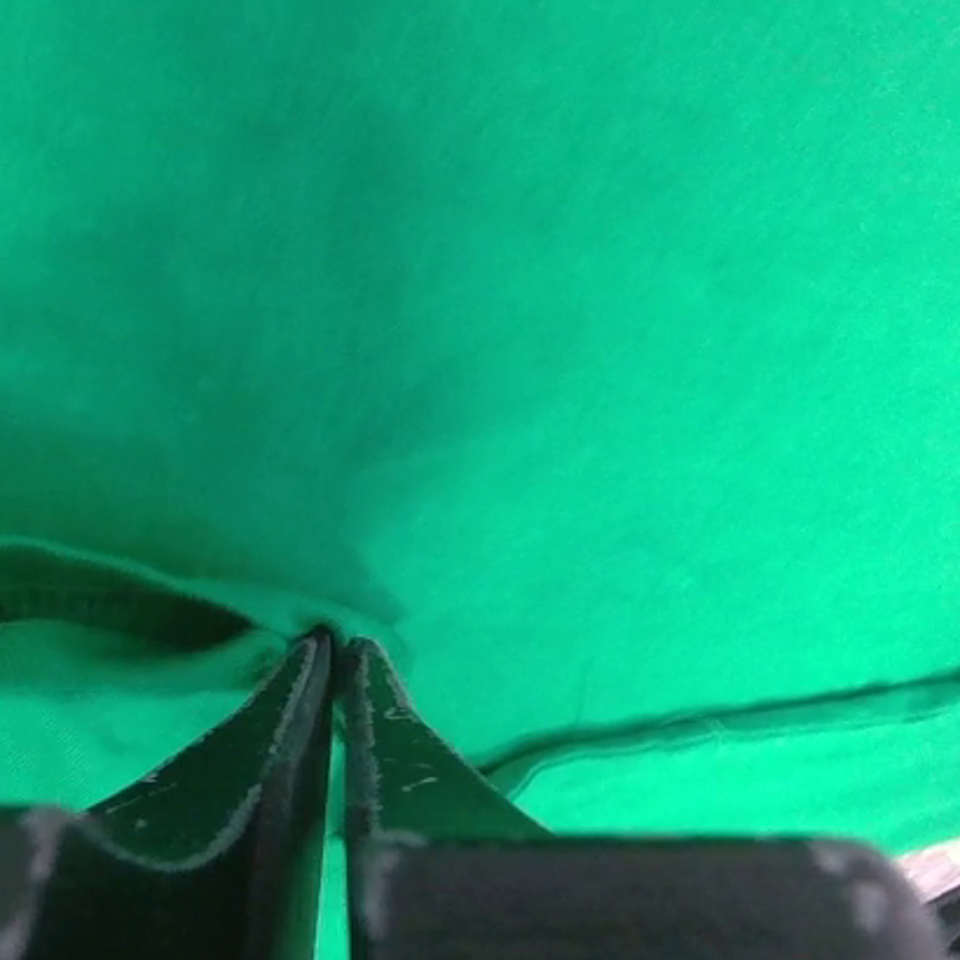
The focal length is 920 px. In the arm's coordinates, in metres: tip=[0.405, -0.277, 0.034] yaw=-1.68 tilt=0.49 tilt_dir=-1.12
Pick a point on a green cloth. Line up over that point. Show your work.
Green cloth: pixel (631, 352)
Where the gripper would land: (305, 598)
Error right in the picture ~ 0.063 m
Error up in the picture ~ 0.035 m
Picture right, in the arm's axes = (cos(yaw), sin(yaw)) = (cos(-1.68), sin(-1.68)) = (-0.109, -0.994)
Picture up, in the arm's axes = (-sin(yaw), cos(yaw)) = (0.994, -0.109)
Move = error right * picture right + error up * picture up = 0.063 * (-0.109, -0.994) + 0.035 * (0.994, -0.109) = (0.028, -0.066) m
Goal = tip + move = (0.405, -0.277) + (0.028, -0.066) = (0.433, -0.343) m
Distance to move = sqrt(0.028**2 + (-0.066)**2) = 0.072 m
Lined up to begin with (within 0.02 m)? 0.072 >= 0.02, so no
